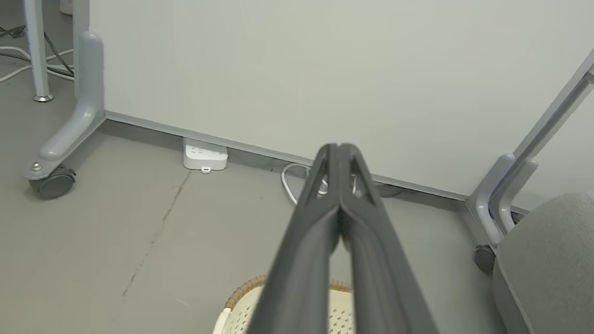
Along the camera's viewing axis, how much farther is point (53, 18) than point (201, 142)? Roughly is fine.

~31 centimeters.

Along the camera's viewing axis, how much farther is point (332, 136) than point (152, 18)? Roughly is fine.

~14 centimeters.

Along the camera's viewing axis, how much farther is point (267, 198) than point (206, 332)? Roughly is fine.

~24 centimeters.

